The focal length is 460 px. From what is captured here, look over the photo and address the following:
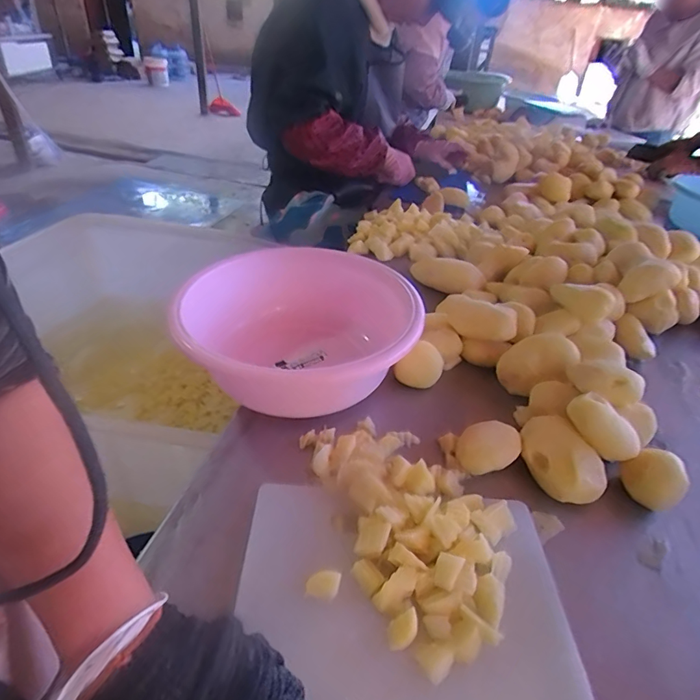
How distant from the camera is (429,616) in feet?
1.132

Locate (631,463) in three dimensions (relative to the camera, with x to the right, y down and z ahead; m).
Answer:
(0.284, 0.114, 0.461)

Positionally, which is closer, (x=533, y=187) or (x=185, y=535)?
(x=185, y=535)

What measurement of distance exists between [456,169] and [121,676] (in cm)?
140.7

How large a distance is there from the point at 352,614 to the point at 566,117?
2367mm

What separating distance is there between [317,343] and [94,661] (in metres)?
0.432

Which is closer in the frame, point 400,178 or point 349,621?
point 349,621

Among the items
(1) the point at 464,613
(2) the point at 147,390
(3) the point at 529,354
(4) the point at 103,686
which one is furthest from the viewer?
(2) the point at 147,390

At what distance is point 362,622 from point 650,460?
1.055 ft

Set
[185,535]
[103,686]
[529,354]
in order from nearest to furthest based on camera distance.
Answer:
[103,686] < [185,535] < [529,354]

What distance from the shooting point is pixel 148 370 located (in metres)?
1.113

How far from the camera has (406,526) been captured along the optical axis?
391 mm

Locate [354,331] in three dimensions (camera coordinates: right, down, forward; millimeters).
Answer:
(6, -25, 612)

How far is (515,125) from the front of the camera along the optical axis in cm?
167.5

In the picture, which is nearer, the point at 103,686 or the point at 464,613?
the point at 103,686

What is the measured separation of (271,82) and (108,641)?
105.3cm

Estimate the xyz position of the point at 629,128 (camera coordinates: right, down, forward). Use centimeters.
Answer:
(127.0, -100.4, 207.2)

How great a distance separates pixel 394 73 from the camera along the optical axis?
120.5 cm

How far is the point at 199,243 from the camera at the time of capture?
1.261 metres

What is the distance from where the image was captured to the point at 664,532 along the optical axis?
428mm

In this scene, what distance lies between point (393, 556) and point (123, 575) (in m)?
0.197

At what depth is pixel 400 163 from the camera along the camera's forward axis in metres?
1.185

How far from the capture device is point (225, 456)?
0.467 metres
